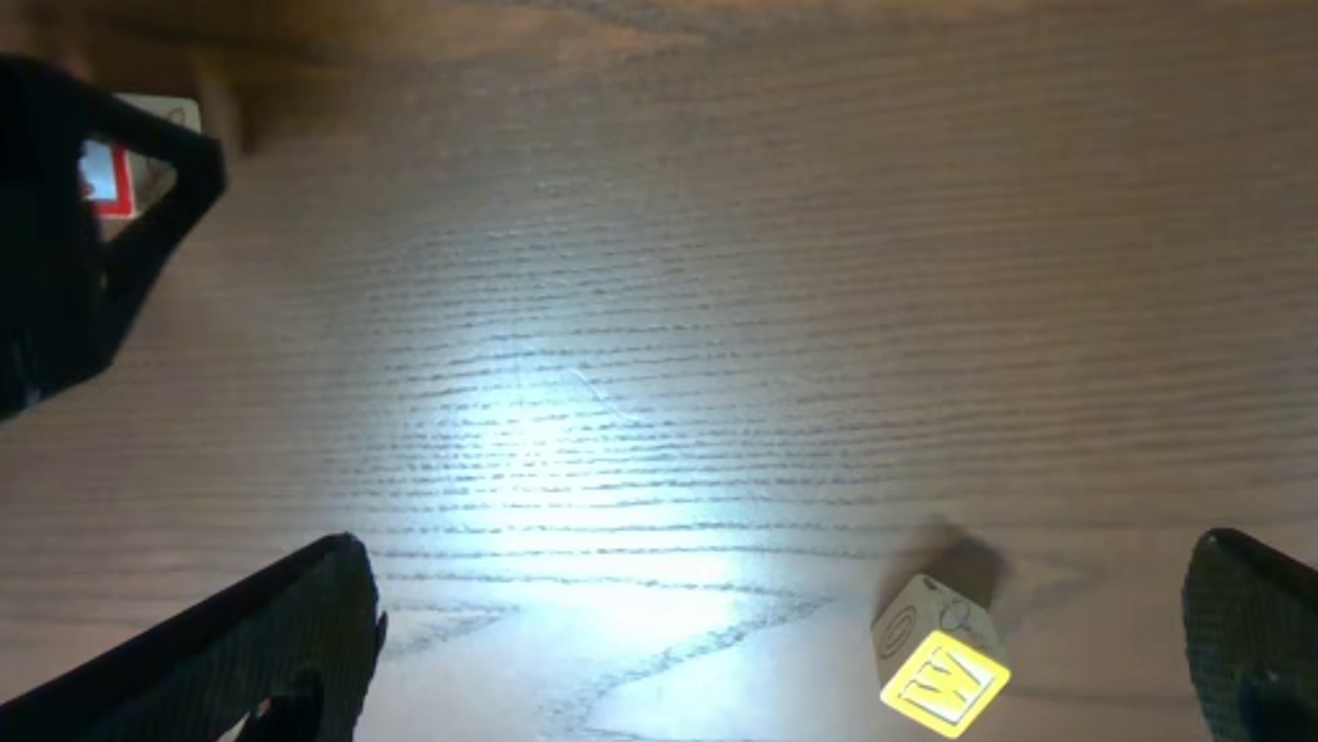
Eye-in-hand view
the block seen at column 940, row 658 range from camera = 25.0cm
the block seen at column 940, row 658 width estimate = 4.0cm
